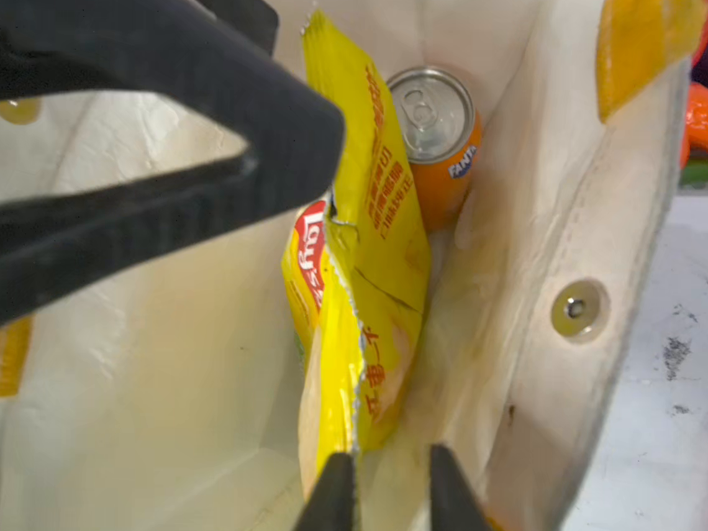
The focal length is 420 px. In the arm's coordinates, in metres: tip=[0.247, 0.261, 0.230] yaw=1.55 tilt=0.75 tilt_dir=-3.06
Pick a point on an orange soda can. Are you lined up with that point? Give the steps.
Orange soda can: at (432, 100)
Where the gripper would land if it went straight down: (410, 394)
Gap right in the picture ≈ 0.018 m
Gap up in the picture ≈ 0.145 m
Picture right, in the arm's axes = (cos(yaw), sin(yaw)) = (cos(1.55), sin(1.55)) = (0.021, 1.000)
Picture up, in the arm's axes = (-sin(yaw), cos(yaw)) = (-1.000, 0.021)
Move = gap right · picture right + gap up · picture up = 0.018 · (0.021, 1.000) + 0.145 · (-1.000, 0.021) = (-0.145, 0.021) m
Goal = tip + move = (0.247, 0.261) + (-0.145, 0.021) = (0.102, 0.282) m
Length of the move = √((-0.145)² + 0.021²) = 0.147 m
Lined up (within 0.02 m)? 0.147 ≥ 0.02, so no
